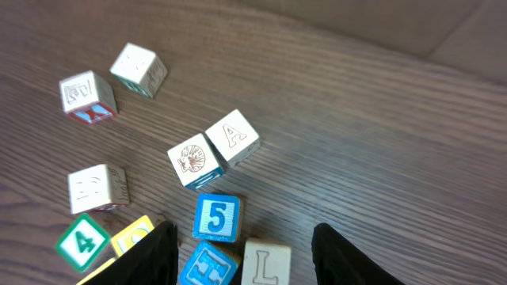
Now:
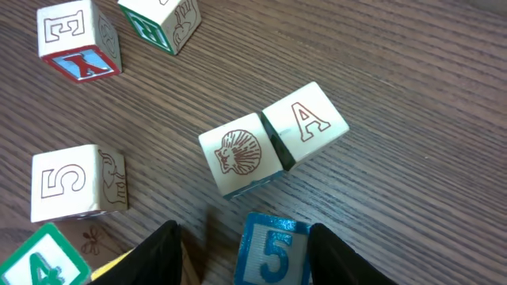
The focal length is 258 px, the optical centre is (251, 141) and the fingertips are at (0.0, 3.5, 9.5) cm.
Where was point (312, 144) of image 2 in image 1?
[236, 148]
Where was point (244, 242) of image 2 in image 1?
[198, 212]
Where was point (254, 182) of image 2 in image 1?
[202, 176]
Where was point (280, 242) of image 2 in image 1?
[219, 208]
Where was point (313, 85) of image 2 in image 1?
[235, 112]
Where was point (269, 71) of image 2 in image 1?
[216, 102]
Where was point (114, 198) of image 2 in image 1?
[120, 196]
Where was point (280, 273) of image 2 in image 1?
[220, 226]
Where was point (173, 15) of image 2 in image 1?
[146, 75]
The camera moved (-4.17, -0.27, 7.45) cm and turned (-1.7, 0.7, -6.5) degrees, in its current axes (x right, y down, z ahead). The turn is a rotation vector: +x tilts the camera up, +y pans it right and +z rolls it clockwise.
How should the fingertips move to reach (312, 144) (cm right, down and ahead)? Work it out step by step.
Same point in image 1: (236, 148)
Lens distortion: small
Corrected for the turn = (236, 148) rotated by (1.7, -0.7, 6.5) degrees = (233, 138)
Disparity in x = 233 - 312 = -79 px
Pixels from centre = 233 - 251 = -18 px
Depth = (focal length * move right - pixels from centre * move ahead) / disparity = (258 * (-4.17) - (-18) * 7.45) / (-79) = (-1075.86 - (-134.1)) / (-79) = -941.76 / (-79) = 11.9 cm
Right of the camera = (x - centre x) * depth / focal length = (312 - 251) * 11.9 / 258 = 2.8 cm
Down from the camera = (y - centre y) * depth / focal length = (144 - 141) * 11.9 / 258 = 0.1 cm
Offset = (right, down, depth) - fingertips = (2.8, 0.1, 11.9) - (0.0, 3.5, 9.5) = (2.8, -3.4, 2.4) cm
Between the fingers? no
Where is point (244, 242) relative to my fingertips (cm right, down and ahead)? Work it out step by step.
Same point in image 1: (198, 212)
Lens distortion: small
Corrected for the turn = (198, 212) rotated by (1.7, -0.7, 6.5) degrees = (188, 197)
Disparity in x = 188 - 244 = -56 px
Pixels from centre = 188 - 251 = -63 px
Depth = (focal length * move right - pixels from centre * move ahead) / disparity = (258 * (-4.17) - (-63) * 7.45) / (-56) = (-1075.86 - (-469.35)) / (-56) = -606.51 / (-56) = 10.8 cm
Right of the camera = (x - centre x) * depth / focal length = (244 - 251) * 10.8 / 258 = -0.3 cm
Down from the camera = (y - centre y) * depth / focal length = (242 - 141) * 10.8 / 258 = 4.2 cm
Offset = (right, down, depth) - fingertips = (-0.3, 4.2, 10.8) - (0.0, 3.5, 9.5) = (-0.3, 0.7, 1.3) cm
Between the fingers? maybe
